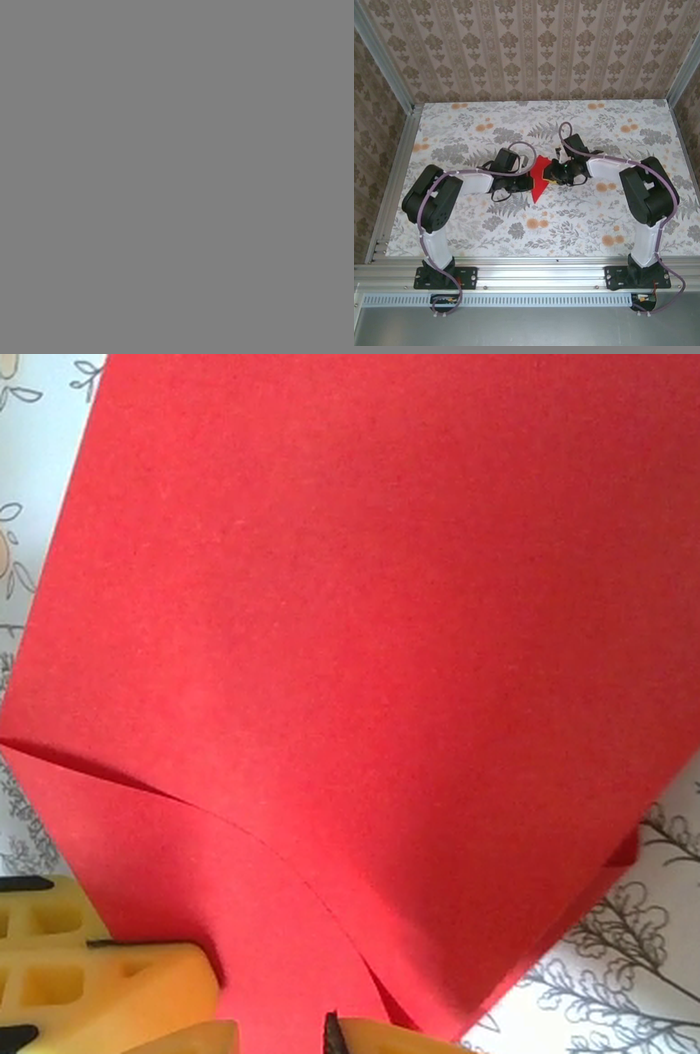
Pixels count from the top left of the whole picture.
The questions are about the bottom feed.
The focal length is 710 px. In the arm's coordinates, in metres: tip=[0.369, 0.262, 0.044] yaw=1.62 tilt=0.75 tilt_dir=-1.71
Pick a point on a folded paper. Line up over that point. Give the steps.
Folded paper: pixel (420, 654)
Where the gripper would land: (391, 972)
Gap right in the image ≈ 0.003 m
Gap up in the image ≈ 0.050 m
Image right, in the arm's axes = (cos(yaw), sin(yaw)) = (cos(1.62), sin(1.62)) = (-0.049, 0.999)
Image up, in the arm's axes = (-sin(yaw), cos(yaw)) = (-0.999, -0.049)
Move = gap right × image right + gap up × image up = 0.003 × (-0.049, 0.999) + 0.050 × (-0.999, -0.049) = (-0.050, 0.001) m
New position = tip + move = (0.369, 0.262) + (-0.050, 0.001) = (0.319, 0.263) m
Length of the move = √((-0.050)² + 0.001²) = 0.050 m
Lined up before moving (within 0.02 m)? 0.050 ≥ 0.02, so no
